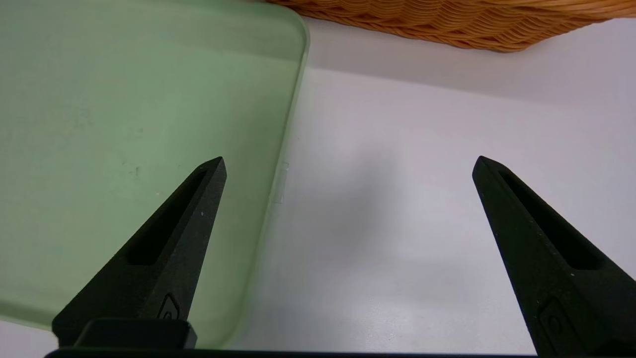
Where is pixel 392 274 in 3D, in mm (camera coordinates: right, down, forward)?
(49, 64, 221)

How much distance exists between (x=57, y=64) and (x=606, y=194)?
440mm

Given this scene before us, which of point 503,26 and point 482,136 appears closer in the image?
point 503,26

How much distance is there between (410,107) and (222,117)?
0.482 feet

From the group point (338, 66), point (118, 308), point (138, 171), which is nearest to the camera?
point (118, 308)

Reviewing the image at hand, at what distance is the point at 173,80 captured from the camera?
10.24 inches

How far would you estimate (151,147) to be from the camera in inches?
9.68

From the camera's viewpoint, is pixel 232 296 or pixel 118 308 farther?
pixel 232 296

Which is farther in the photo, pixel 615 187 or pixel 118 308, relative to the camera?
pixel 615 187

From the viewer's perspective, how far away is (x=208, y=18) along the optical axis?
0.274 metres

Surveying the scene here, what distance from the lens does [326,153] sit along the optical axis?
9.62 inches

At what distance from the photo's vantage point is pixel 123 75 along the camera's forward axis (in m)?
0.262

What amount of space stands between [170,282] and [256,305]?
6.16 inches

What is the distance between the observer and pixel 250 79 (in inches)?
10.20

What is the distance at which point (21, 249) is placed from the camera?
0.229 metres

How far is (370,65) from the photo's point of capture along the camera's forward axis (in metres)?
0.263

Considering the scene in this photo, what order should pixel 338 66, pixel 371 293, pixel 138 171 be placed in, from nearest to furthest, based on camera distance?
1. pixel 371 293
2. pixel 138 171
3. pixel 338 66

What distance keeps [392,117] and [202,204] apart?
0.189m

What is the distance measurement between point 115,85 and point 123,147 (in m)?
0.055

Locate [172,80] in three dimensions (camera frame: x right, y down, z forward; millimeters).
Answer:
(-120, -82, 260)

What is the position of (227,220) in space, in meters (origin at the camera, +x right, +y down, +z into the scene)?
(-0.067, 0.028, 0.231)

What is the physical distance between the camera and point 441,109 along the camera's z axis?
0.251 metres

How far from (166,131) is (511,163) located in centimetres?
26.3
